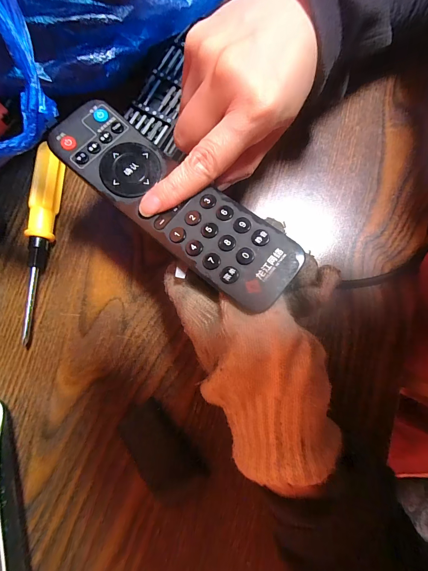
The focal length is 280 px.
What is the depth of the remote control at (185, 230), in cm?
15.3
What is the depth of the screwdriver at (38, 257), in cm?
22.1
